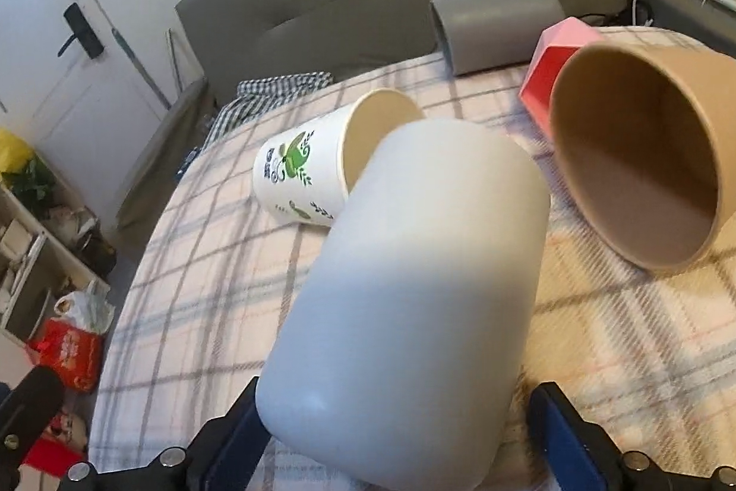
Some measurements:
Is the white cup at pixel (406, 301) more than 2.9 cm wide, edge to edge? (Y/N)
Y
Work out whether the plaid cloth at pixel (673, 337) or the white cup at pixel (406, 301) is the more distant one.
The plaid cloth
